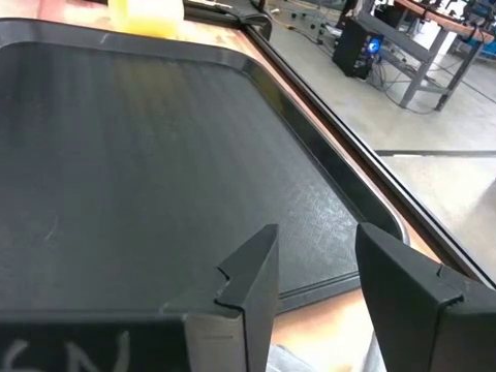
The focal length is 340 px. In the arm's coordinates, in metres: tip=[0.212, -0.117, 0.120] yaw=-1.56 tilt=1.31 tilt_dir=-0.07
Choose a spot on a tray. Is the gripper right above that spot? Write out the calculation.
Tray: pixel (316, 274)
Going straight down, the gripper lands: below the image
Gap right in the image ≈ 0.047 m
Gap up in the image ≈ 0.101 m
Image right, in the arm's axes = (cos(yaw), sin(yaw)) = (cos(-1.56), sin(-1.56)) = (0.011, -1.000)
Image up, in the arm's axes = (-sin(yaw), cos(yaw)) = (1.000, 0.011)
Move = gap right × image right + gap up × image up = 0.047 × (0.011, -1.000) + 0.101 × (1.000, 0.011) = (0.102, -0.046) m
New position = tip + move = (0.212, -0.117) + (0.102, -0.046) = (0.314, -0.163) m
Length of the move = √(0.102² + (-0.046)²) = 0.112 m
Lined up (within 0.02 m)? 0.112 ≥ 0.02, so no
